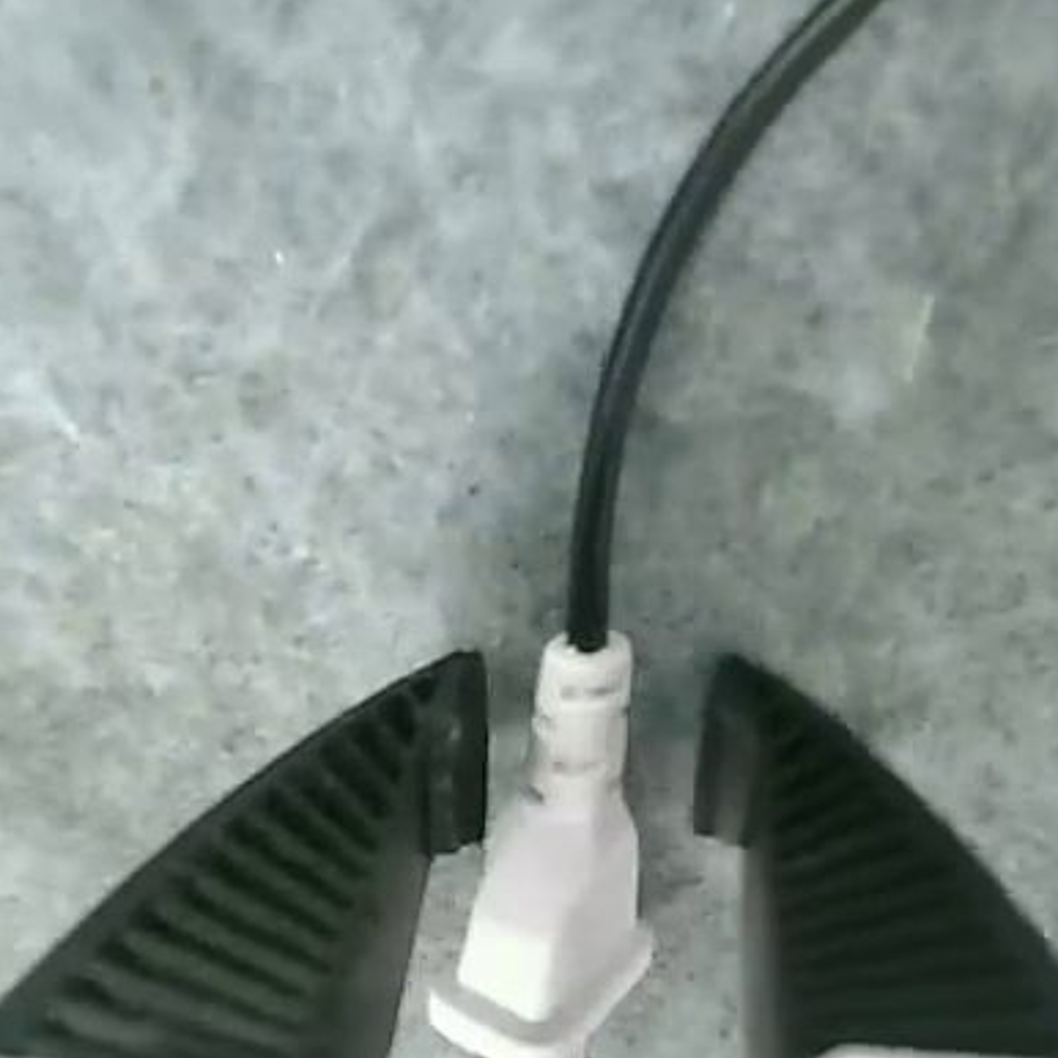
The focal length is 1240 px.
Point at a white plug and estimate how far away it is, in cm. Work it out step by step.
Pixel: (557, 949)
Opposite edges: (485, 866), (636, 916)
Apparent size = √((636 − 485)² + (916 − 866)²) = 159 px
Real size ≈ 1.6 cm
Distance from the camera = focal length × real size ÷ apparent size = 1240 × 1.6 ÷ 159 = 12.5 cm
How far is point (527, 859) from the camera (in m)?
0.12
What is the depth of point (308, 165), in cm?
10.2
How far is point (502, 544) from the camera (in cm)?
11.6
